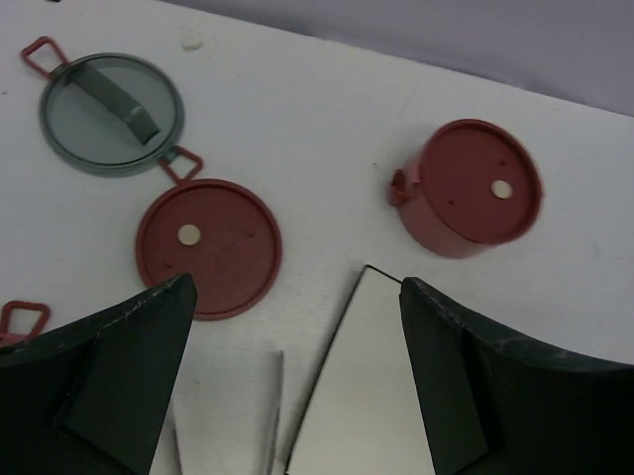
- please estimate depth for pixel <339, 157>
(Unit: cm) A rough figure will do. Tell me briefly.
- I'd say 46 cm.
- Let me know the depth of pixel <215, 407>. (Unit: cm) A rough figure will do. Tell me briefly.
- 37 cm from the camera.
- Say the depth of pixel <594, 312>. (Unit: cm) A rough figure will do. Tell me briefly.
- Roughly 48 cm.
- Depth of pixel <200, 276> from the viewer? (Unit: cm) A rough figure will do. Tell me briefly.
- Approximately 39 cm.
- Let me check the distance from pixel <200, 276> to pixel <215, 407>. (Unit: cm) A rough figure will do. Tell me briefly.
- Just about 13 cm.
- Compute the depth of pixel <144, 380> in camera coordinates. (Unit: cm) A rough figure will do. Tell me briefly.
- About 11 cm.
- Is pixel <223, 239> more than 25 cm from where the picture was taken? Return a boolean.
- True
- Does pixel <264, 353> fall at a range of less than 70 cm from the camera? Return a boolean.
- True
